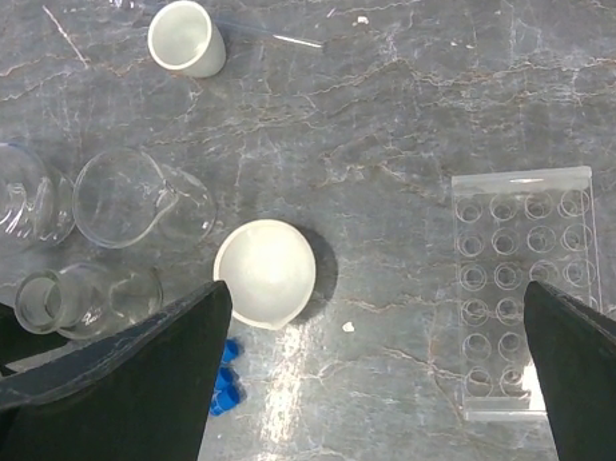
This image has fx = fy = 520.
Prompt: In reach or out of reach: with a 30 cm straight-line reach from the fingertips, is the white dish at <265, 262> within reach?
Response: yep

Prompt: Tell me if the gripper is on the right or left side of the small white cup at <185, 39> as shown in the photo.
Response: right

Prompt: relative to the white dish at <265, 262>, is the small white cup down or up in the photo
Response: up

